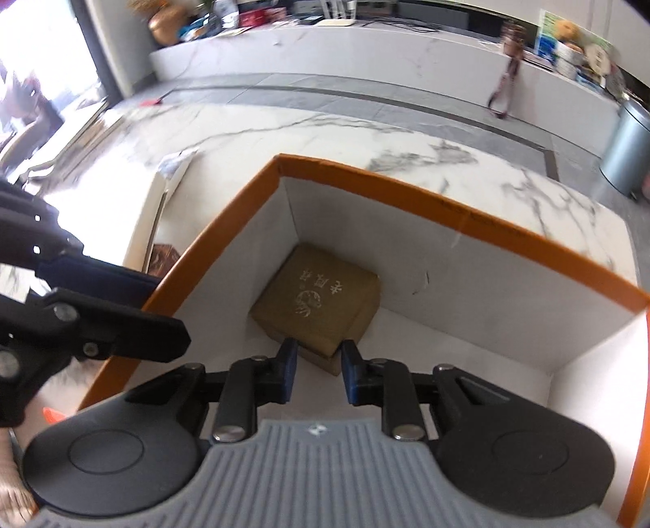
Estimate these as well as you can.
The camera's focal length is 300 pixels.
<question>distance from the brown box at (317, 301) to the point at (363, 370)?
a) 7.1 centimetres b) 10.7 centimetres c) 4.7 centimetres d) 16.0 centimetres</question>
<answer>a</answer>
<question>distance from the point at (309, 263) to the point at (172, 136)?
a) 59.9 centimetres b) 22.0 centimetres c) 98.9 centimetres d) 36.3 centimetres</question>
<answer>d</answer>
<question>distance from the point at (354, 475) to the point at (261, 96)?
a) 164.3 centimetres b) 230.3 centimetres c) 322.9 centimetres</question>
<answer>a</answer>
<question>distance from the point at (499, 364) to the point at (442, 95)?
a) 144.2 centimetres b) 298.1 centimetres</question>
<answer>a</answer>
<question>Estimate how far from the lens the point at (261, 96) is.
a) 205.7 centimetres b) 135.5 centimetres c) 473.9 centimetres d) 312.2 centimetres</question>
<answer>b</answer>
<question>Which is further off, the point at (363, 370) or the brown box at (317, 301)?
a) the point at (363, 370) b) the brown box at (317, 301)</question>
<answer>b</answer>
